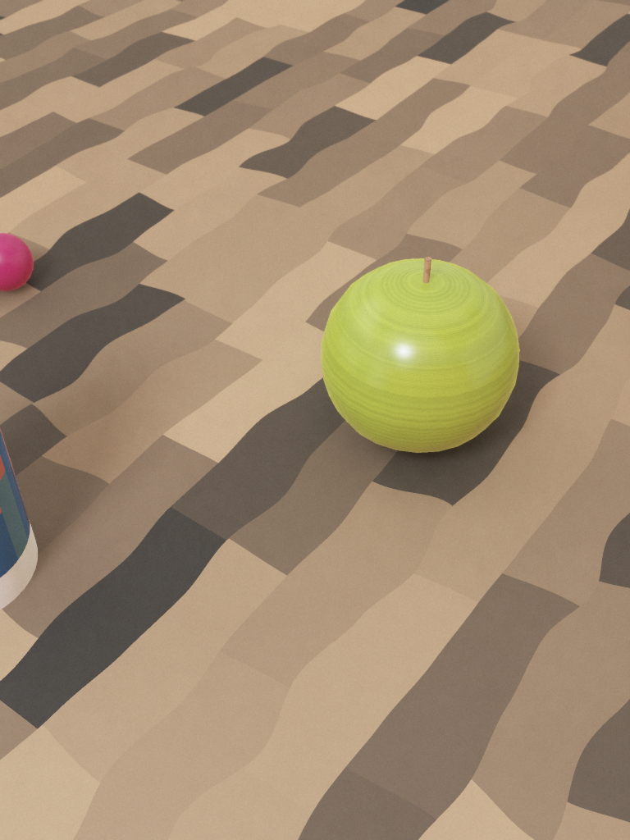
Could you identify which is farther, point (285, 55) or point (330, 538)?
point (285, 55)

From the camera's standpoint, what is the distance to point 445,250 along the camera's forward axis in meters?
0.510

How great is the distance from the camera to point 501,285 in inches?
19.17

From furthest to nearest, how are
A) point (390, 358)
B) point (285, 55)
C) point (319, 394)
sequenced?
point (285, 55) → point (319, 394) → point (390, 358)

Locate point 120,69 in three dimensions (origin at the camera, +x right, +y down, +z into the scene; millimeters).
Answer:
(-137, -247, 676)

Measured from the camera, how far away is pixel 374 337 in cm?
35.6

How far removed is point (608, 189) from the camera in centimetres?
55.5

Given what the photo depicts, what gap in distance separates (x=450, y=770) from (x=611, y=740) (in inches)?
2.10

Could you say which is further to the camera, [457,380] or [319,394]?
[319,394]

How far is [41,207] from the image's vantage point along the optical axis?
1.777ft

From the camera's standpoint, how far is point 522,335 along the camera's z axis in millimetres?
457

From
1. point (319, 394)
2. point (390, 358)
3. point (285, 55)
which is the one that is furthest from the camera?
point (285, 55)

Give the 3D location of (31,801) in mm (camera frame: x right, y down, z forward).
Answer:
(-86, 116, 293)

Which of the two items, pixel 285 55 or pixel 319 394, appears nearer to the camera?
pixel 319 394

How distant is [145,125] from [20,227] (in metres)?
0.131

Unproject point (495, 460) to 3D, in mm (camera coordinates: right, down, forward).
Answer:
(75, 17, 397)

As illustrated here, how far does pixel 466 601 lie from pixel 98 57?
1.705 feet

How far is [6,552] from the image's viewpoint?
333 mm

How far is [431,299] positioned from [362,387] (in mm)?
42

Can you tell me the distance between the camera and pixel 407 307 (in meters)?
0.355

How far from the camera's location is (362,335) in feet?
1.177

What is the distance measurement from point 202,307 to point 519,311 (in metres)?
0.156

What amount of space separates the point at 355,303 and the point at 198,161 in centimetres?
25.5
